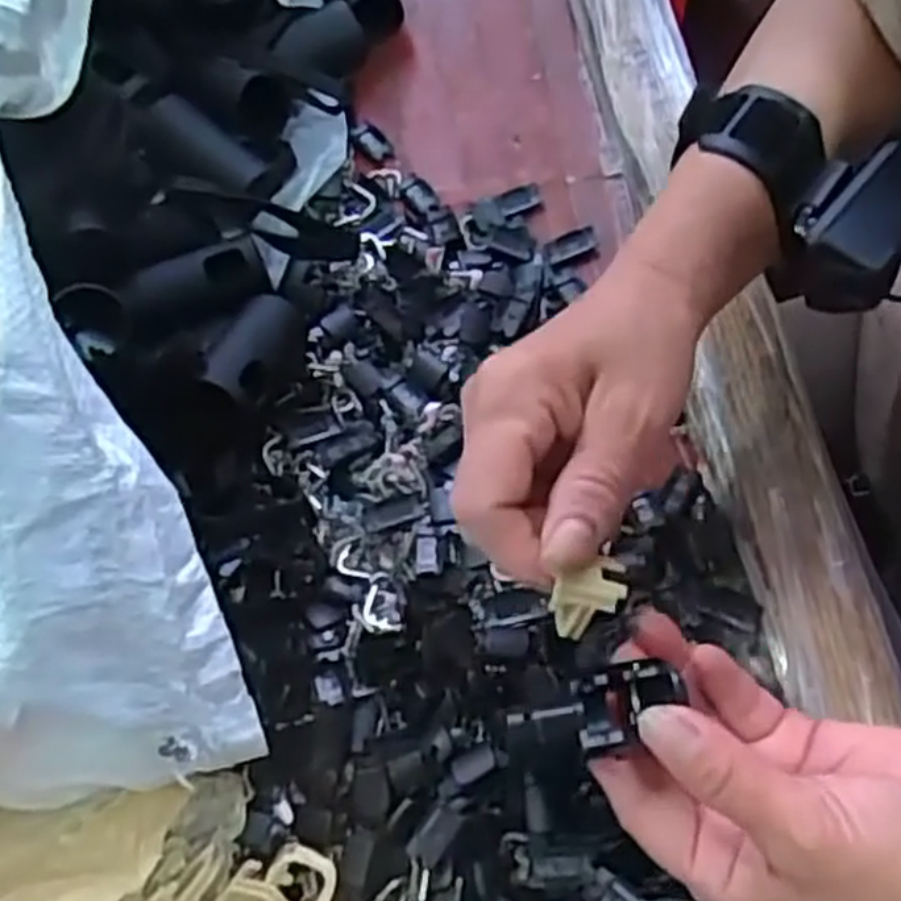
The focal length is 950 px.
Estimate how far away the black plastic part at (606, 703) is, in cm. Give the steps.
Opposite edges: (507, 750), (682, 680)
True size ≈ 5.7 cm
Apparent size = sqrt((682 - 507)^2 + (750 - 680)^2) = 188 px
Depth = focal length * true size / apparent size = 950 * 5.7 / 188 = 28.8 cm
